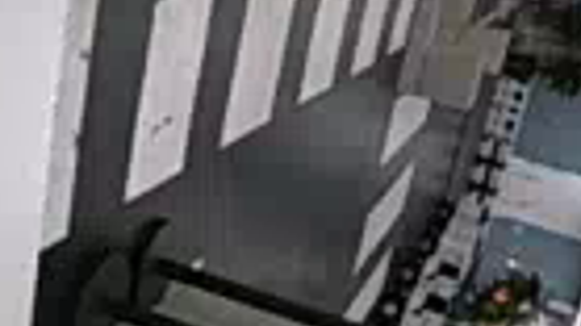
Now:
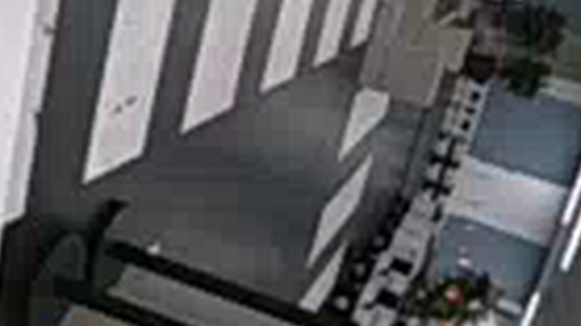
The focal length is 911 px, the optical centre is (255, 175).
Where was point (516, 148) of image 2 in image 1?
[562, 147]
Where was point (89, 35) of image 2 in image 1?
[125, 58]
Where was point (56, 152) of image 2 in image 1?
[97, 173]
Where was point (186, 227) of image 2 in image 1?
[228, 240]
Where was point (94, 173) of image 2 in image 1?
[135, 191]
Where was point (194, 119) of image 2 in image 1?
[232, 134]
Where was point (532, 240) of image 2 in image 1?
out of view
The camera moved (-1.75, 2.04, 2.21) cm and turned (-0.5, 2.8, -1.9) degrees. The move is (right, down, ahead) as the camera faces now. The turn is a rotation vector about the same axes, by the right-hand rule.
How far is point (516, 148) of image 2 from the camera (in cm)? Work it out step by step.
Same point in image 1: (562, 147)
Lens distortion: small
Without the rotation = (562, 147) rotated by (0.5, -2.8, 1.9) degrees = (514, 149)
Parallax in x = 514 - 516 = -2 px, too small to triangulate
Depth: about 1513.9 cm
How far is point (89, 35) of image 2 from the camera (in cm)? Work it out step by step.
Same point in image 1: (125, 58)
Lens distortion: small
Without the rotation = (125, 58) rotated by (0.5, -2.8, 1.9) degrees = (83, 44)
Parallax in y = 44 - 35 = 9 px, too small to triangulate
Depth: about 243.9 cm
